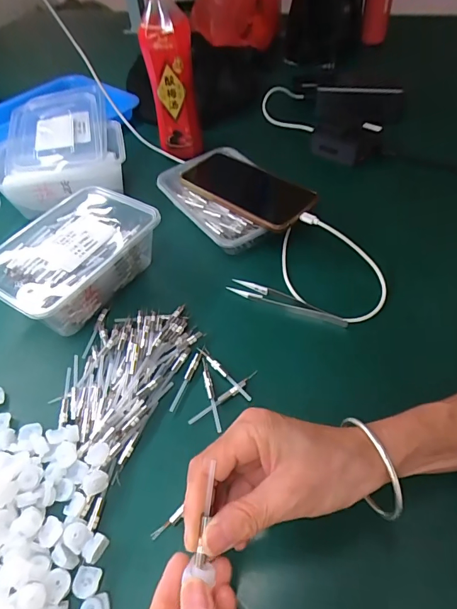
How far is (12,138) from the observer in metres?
0.564

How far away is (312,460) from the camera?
235 mm

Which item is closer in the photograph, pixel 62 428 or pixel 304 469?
pixel 304 469

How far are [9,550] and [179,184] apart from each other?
0.420m

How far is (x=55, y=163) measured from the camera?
0.533 meters

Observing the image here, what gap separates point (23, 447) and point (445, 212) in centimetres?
55.3

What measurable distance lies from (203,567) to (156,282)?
0.319 metres

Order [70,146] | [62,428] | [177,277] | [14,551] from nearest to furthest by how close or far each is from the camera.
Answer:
[14,551] < [62,428] < [177,277] < [70,146]

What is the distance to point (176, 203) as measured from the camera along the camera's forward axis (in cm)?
50.8

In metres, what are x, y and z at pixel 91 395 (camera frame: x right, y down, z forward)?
(-0.121, 0.080, 0.363)

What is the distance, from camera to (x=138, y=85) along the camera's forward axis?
31.13 inches

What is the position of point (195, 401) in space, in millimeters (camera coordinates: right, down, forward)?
(-29, 84, 361)

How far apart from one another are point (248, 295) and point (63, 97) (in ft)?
1.437

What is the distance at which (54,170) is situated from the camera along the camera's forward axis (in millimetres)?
530

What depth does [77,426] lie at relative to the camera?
13.56 inches

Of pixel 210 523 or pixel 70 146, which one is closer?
pixel 210 523

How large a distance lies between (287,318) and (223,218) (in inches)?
5.69

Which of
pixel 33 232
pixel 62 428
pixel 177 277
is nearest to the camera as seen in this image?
pixel 62 428

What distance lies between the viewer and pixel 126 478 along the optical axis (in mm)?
323

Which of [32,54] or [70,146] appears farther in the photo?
[32,54]

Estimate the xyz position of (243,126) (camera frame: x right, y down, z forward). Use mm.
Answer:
(25, -296, 694)

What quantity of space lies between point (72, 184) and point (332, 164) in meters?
0.353

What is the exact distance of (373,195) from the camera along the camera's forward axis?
569 millimetres
